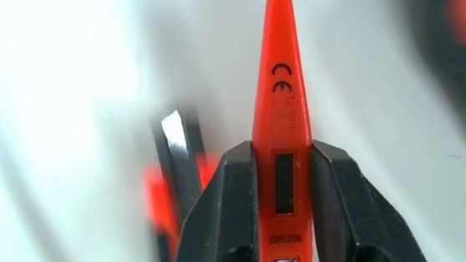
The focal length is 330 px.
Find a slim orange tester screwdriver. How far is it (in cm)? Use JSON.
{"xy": [280, 143], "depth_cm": 8.9}
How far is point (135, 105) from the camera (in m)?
0.140
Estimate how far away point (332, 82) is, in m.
0.135
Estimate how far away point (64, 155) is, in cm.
13.8
